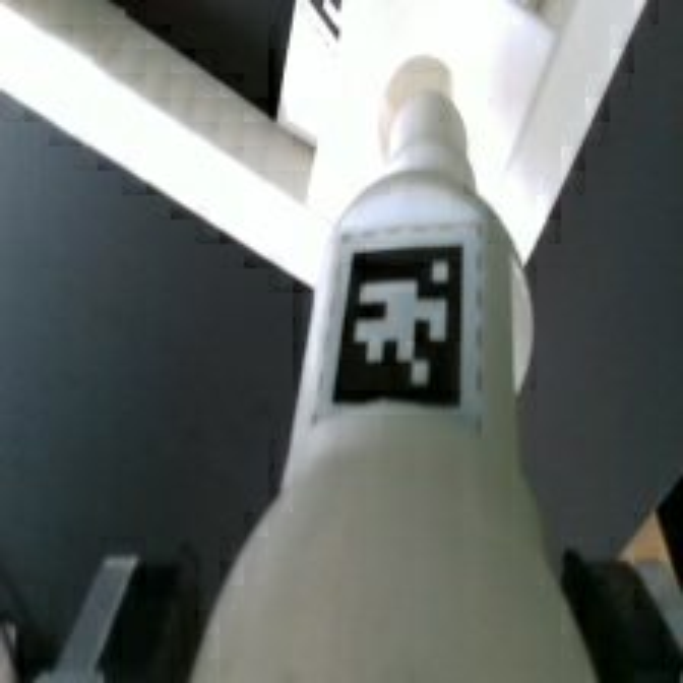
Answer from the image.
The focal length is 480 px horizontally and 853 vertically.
The distance between the lens and point (638, 632) is 7.9cm.
The straight-line distance between point (83, 483) and point (135, 410) is 6.1cm.
In this image, the depth of point (275, 59) is roughly 21.0cm.
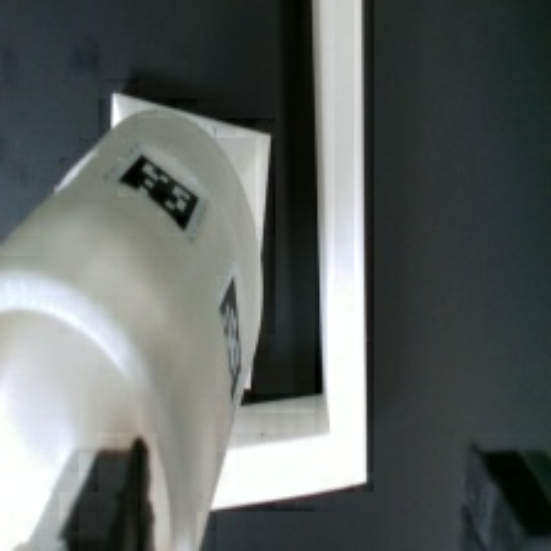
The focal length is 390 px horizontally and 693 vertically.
The distance between the lens and point (424, 60) is 22.3cm.
The straight-line distance between point (495, 384) and point (424, 60) is 12.7cm.
In this image, the depth of point (38, 200) is roughly 22.3cm.
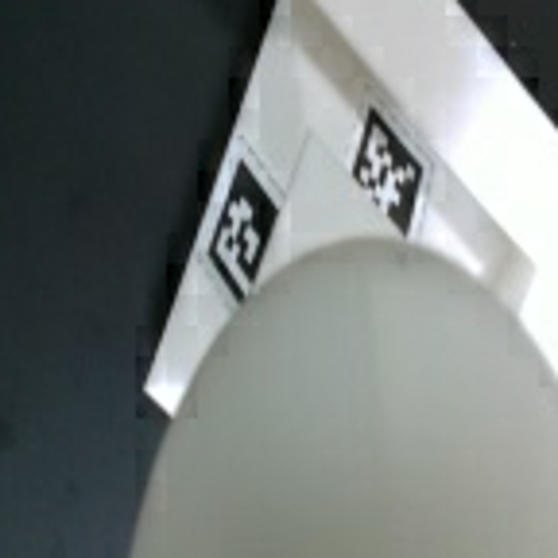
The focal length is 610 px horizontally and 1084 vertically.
The distance between the lens and point (257, 160) is 18.5cm.
The straight-line distance between point (257, 160) and point (106, 497) is 8.6cm.
In this image, the depth of point (106, 497) is roughly 21.3cm.
